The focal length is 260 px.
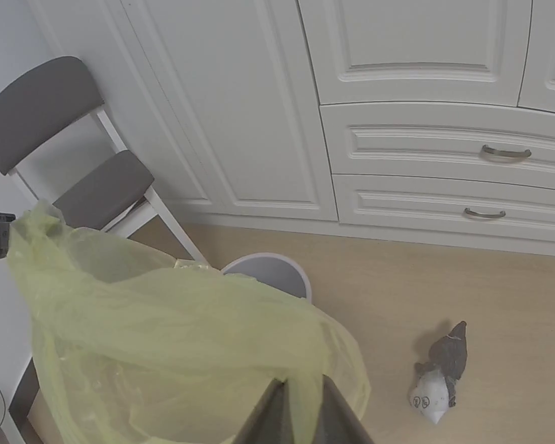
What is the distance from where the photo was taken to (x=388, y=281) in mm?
680

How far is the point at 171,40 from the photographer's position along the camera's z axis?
0.51 m

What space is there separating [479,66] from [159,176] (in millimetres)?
978

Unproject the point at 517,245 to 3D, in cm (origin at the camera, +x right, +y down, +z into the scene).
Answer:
(68.8, 5.6, 57.0)

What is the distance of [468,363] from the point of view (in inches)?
18.15

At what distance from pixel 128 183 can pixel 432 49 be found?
0.67m

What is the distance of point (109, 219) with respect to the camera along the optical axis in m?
0.50

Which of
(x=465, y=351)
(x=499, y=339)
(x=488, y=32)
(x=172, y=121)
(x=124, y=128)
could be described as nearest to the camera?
(x=488, y=32)

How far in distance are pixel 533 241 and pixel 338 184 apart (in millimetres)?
592

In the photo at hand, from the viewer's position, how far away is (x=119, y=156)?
29.09 inches

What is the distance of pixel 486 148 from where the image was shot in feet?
1.41

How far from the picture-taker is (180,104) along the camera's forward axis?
0.65 metres

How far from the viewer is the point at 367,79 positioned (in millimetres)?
451

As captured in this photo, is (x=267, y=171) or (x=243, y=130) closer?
(x=243, y=130)

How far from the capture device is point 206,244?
1.00 m

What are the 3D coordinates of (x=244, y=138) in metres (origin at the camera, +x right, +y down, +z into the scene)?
(-0.086, -0.218, 0.666)

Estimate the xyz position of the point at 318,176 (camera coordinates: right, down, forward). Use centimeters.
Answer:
(10.7, -11.9, 67.9)

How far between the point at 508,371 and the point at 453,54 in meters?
0.68

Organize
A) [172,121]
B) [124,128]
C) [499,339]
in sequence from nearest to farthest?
[499,339] < [172,121] < [124,128]

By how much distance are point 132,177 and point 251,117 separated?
1.040 ft

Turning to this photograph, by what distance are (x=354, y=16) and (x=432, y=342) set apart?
0.71m

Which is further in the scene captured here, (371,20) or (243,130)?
(243,130)
